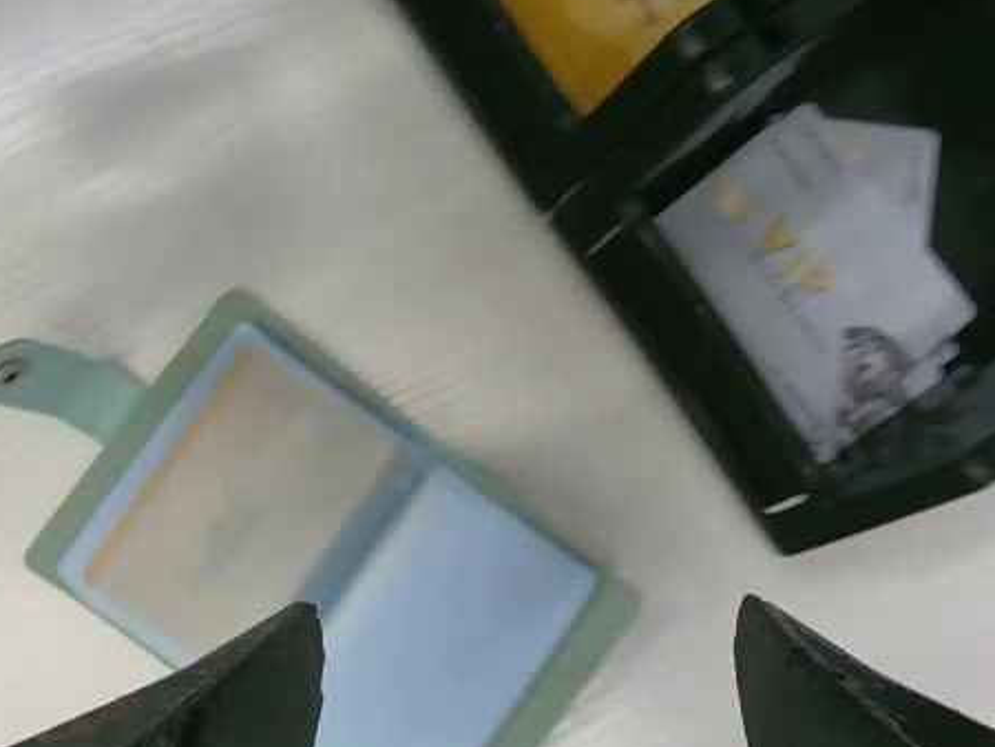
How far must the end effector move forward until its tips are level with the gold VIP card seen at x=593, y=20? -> 7.7 in
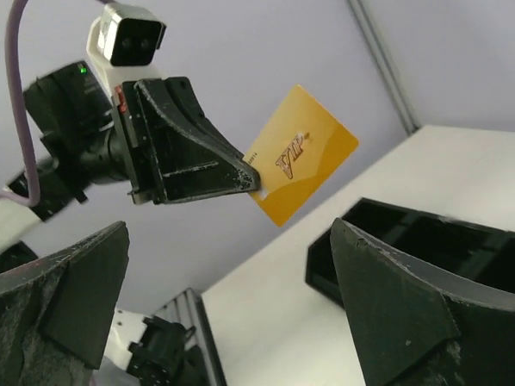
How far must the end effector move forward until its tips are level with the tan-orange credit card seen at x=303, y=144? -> 2.9 in
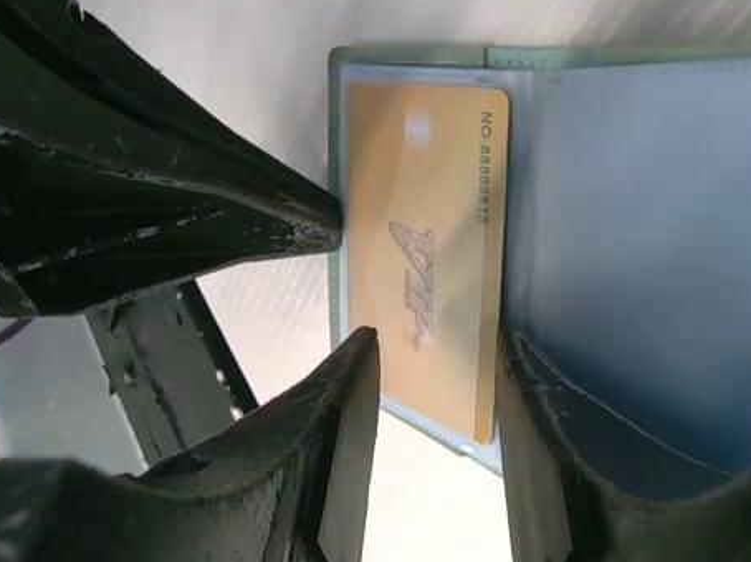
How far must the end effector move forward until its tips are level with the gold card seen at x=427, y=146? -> 1.5 in
